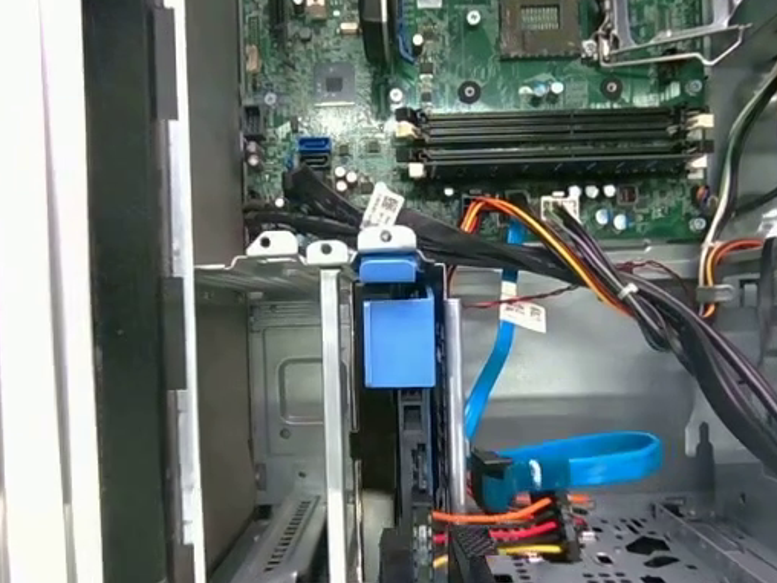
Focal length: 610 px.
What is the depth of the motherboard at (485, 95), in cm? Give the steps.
True span ~ 24.5 cm
Edge pixels: (243, 95), (705, 95)
Span in pixels = 705 - 243 = 462 px
Distance from the camera = focal length * true span / span in pixels = 610 * 24.5 / 462 = 32.3 cm
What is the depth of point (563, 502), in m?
0.195
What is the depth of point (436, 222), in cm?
25.2
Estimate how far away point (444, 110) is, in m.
0.321
